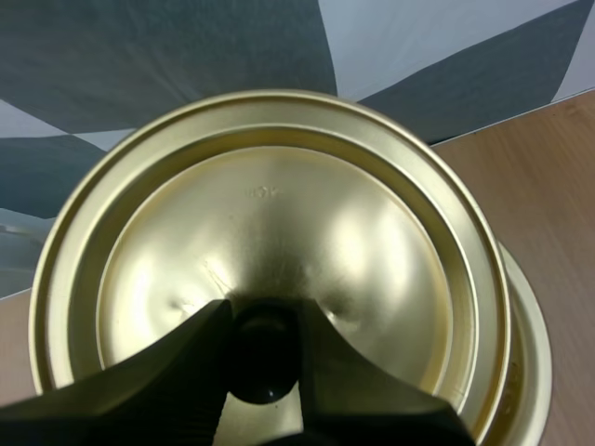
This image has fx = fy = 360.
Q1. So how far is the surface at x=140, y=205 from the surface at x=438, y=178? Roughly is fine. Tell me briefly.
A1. Looks like 12 cm.

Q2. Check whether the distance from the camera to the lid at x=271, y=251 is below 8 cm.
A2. No.

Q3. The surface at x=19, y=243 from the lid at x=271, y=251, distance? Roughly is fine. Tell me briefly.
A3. Somewhere around 39 cm.

